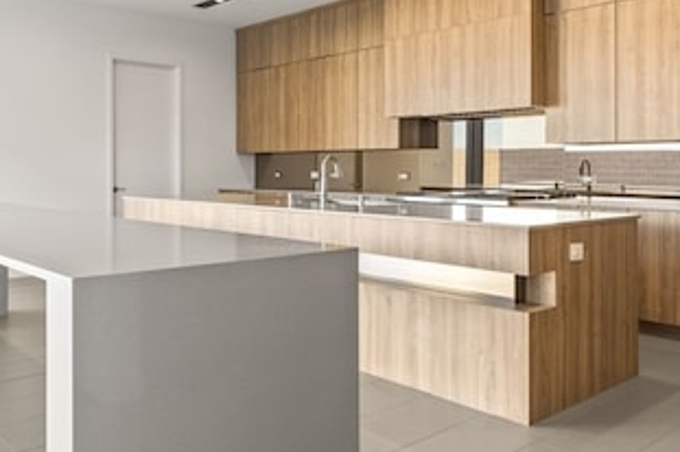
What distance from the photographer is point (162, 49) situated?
650cm

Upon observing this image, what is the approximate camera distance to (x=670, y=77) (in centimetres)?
447

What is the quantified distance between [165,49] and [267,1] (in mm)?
1247

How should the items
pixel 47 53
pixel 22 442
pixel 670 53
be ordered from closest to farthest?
pixel 22 442, pixel 670 53, pixel 47 53

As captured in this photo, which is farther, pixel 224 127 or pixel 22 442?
pixel 224 127

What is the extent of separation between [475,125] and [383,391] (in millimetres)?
3420

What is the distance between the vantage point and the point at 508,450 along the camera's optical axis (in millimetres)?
2564

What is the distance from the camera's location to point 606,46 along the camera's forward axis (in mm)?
4674

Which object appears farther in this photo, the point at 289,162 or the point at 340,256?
the point at 289,162

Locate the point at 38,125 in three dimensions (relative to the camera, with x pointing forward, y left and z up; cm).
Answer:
(559, 275, 91)

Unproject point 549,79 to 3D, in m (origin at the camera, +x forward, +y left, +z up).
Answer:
(4.94, -1.44, 1.05)

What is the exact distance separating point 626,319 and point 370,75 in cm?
345

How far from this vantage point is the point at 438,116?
560 centimetres

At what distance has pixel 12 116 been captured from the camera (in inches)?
213

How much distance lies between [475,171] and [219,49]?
3078 millimetres

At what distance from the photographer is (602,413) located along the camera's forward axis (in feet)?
9.88

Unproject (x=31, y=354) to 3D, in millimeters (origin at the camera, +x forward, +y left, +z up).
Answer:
(3384, 1664, -699)

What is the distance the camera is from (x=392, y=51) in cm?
552

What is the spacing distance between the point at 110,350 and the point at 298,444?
68 cm

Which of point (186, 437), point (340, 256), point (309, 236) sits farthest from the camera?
point (309, 236)

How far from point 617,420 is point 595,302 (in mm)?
506

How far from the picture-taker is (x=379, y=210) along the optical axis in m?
3.55

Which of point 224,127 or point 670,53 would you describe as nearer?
point 670,53
